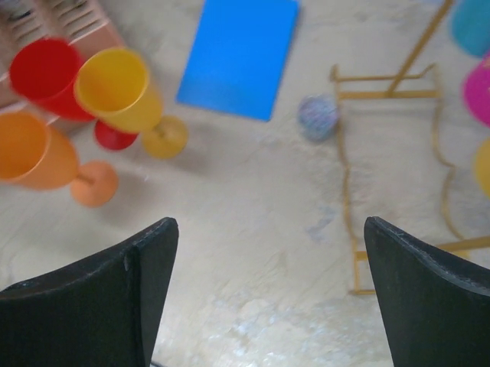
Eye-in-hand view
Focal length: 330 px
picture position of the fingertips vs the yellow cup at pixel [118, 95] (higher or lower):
Lower.
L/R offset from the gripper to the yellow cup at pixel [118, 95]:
Left by 0.20 metres.
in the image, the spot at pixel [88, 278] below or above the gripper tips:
Below.
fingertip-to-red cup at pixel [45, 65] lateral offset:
Left by 0.28 metres.
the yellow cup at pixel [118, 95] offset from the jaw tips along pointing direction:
0.28 metres.
